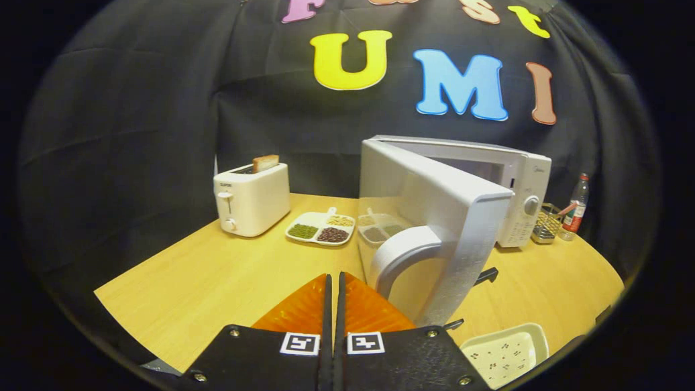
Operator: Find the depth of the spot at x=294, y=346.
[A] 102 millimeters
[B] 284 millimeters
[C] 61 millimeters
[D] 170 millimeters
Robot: C
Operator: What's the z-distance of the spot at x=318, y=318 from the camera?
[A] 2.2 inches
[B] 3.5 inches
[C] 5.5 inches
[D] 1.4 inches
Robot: B
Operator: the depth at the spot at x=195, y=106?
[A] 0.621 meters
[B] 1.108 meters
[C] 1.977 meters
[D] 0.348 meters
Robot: A
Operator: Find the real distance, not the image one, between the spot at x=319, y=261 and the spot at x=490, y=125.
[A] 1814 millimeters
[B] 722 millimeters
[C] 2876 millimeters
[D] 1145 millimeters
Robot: B
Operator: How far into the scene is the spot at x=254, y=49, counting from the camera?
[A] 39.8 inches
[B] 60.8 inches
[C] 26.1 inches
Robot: C
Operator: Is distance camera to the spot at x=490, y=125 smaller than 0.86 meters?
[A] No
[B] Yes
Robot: B
